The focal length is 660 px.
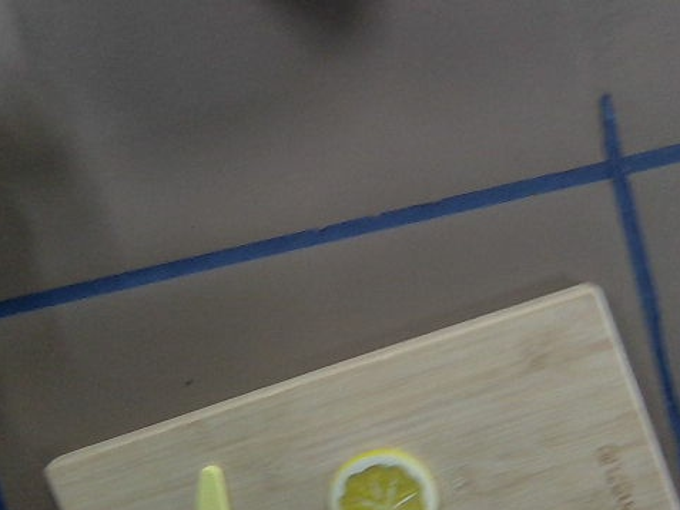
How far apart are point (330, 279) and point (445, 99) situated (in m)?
0.12

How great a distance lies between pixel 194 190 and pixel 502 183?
172mm

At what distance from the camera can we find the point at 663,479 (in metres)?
0.36

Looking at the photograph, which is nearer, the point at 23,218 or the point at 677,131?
the point at 677,131

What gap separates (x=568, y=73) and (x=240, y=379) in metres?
0.25

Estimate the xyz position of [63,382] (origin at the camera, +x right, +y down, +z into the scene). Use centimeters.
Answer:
(-16.2, 7.5, 39.0)

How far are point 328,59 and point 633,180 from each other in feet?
0.59

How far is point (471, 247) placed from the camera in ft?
1.21

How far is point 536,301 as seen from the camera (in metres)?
0.36

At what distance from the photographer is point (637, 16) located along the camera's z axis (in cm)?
35.3

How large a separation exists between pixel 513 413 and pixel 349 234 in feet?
0.44

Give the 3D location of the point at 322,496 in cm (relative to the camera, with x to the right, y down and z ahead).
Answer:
(-1.0, 13.5, 37.1)

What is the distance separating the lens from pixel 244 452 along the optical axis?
0.37m

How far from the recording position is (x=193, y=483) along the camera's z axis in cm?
37.6

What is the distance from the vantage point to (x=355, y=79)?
365 millimetres

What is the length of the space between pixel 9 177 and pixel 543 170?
30.2cm

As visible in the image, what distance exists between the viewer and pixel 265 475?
373 mm

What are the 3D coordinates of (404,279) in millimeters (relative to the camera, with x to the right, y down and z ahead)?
(36, 14, 373)

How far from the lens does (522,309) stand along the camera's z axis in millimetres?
357
